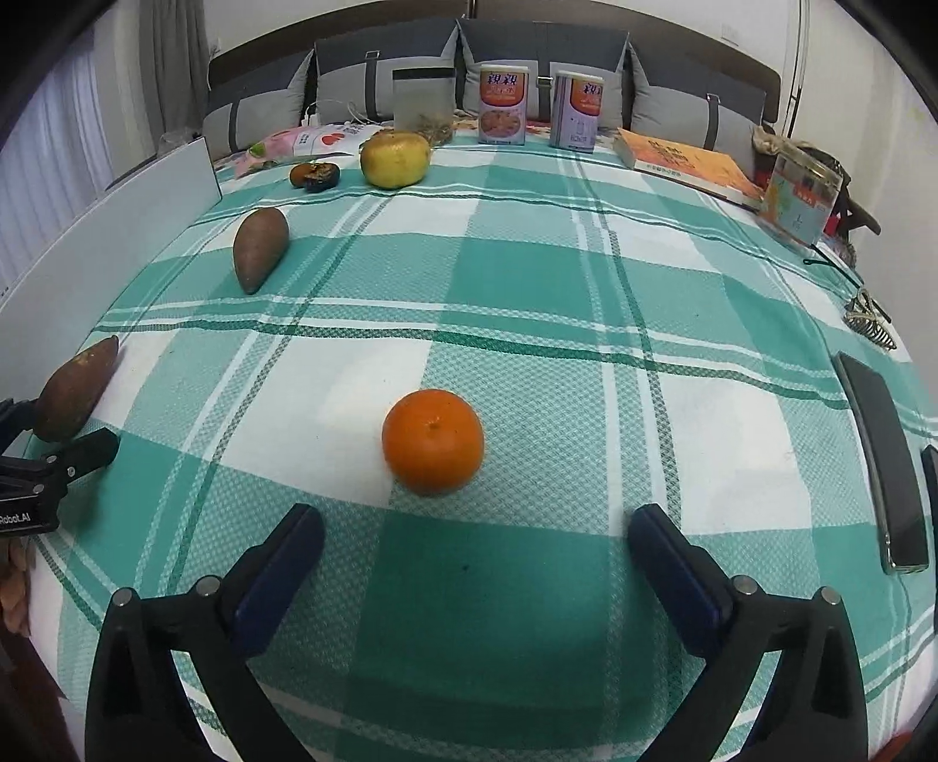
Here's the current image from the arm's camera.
Input: Pushing the yellow fruit at (x=394, y=159) away from the book: right or left, camera view?
a: right b: left
Output: b
Input: In standard image pixel coordinates, would the check x(the yellow fruit at (x=394, y=159)) > x(the book) pass?
a: yes b: no
Output: b
Input: Looking from the bottom of the picture upward, is the orange at (x=432, y=441) seen later than the book?
a: no b: yes
Output: a
